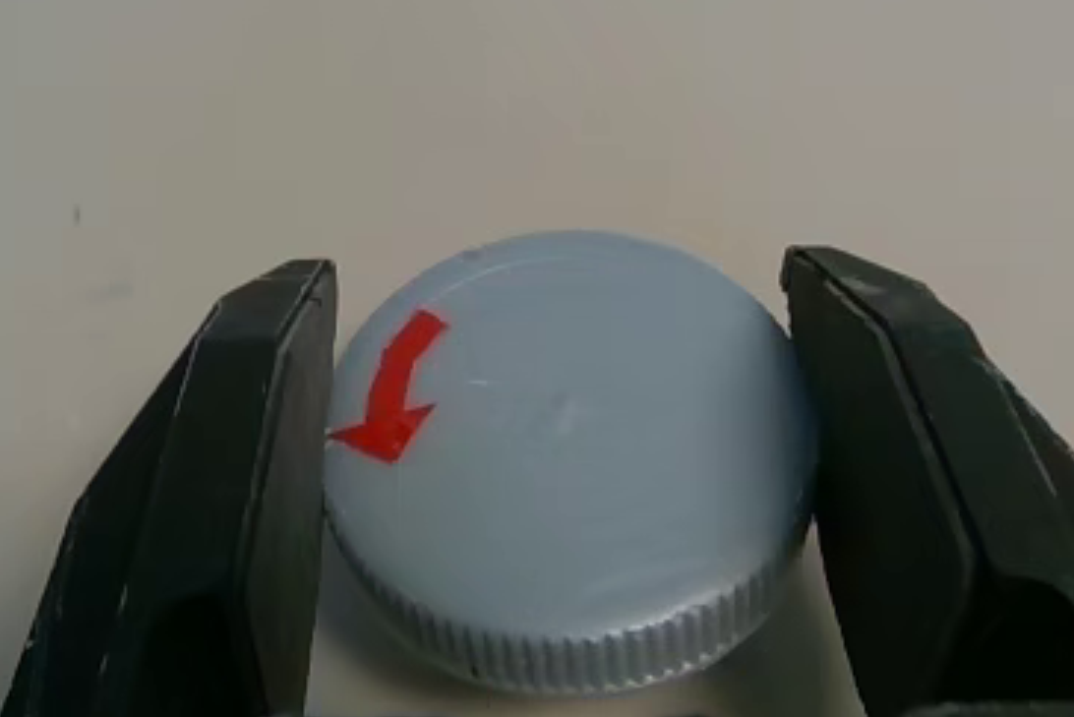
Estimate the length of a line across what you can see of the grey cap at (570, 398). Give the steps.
Real span ≈ 4.7 cm
Opposite edges: (570, 231), (570, 694)
Span in pixels = 694 - 231 = 463 px
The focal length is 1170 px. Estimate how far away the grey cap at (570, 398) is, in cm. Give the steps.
Distance from the camera = focal length × real span / span in pixels = 1170 × 4.7 / 463 = 11.9 cm
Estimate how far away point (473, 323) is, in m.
0.119
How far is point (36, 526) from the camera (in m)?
0.137
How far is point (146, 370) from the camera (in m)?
0.147
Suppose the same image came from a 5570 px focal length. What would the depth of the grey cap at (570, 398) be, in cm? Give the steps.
Distance from the camera = focal length × real span / span in pixels = 5570 × 4.7 / 463 = 56.5 cm
